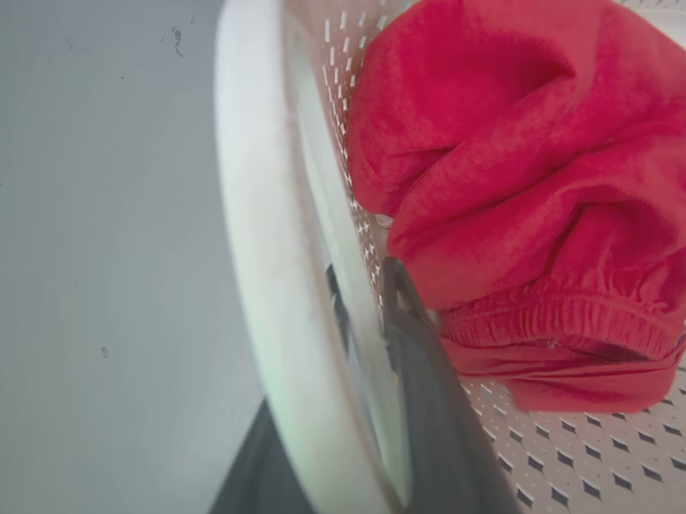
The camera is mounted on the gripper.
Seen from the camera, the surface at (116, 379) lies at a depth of 48.0 cm.
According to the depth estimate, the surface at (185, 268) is 47.5 cm from the camera.
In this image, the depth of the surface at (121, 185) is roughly 48.7 cm.
